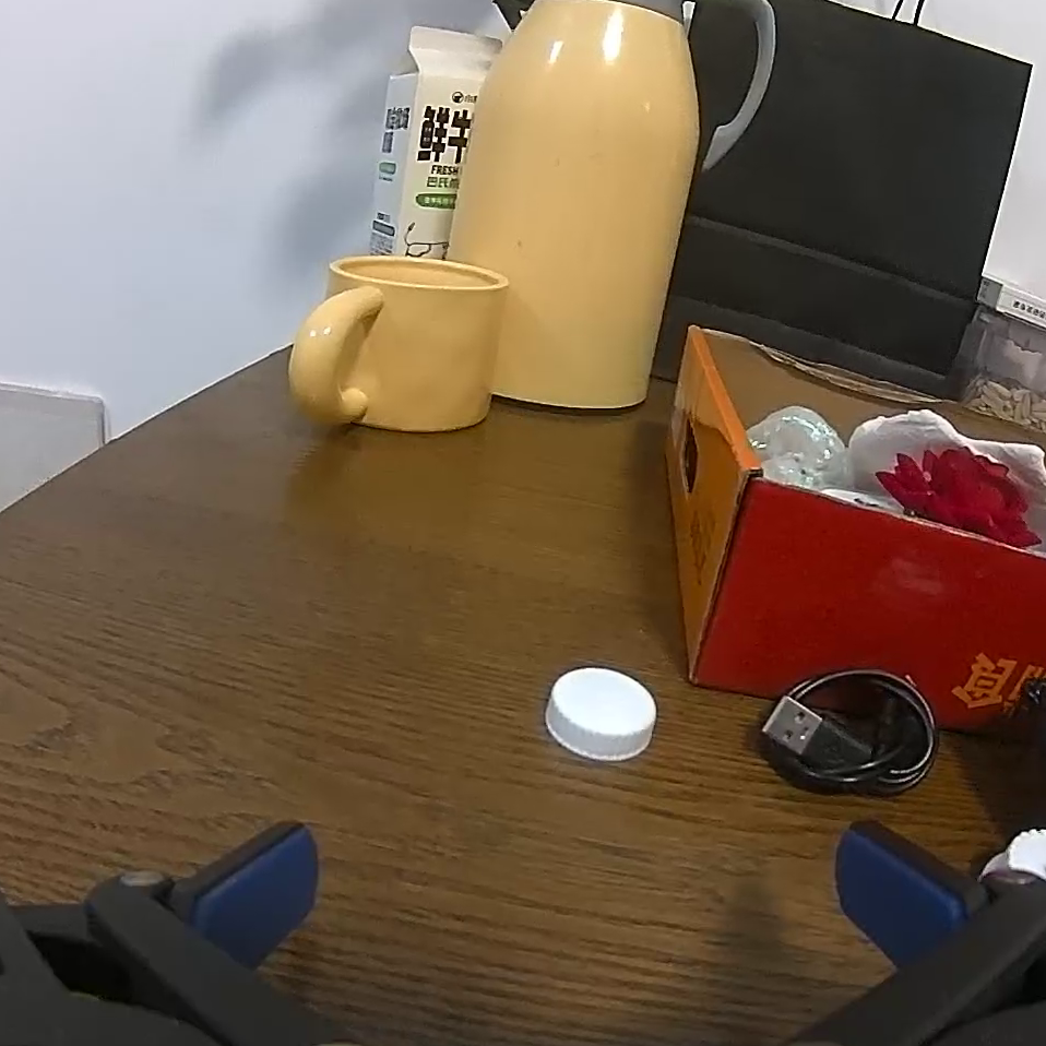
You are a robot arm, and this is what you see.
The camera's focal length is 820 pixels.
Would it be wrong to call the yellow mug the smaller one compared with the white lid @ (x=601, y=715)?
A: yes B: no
A
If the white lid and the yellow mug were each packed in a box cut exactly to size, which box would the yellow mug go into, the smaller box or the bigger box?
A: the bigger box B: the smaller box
A
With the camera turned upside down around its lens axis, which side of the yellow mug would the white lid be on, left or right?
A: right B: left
B
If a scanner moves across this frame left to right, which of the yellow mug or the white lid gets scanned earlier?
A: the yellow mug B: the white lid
A
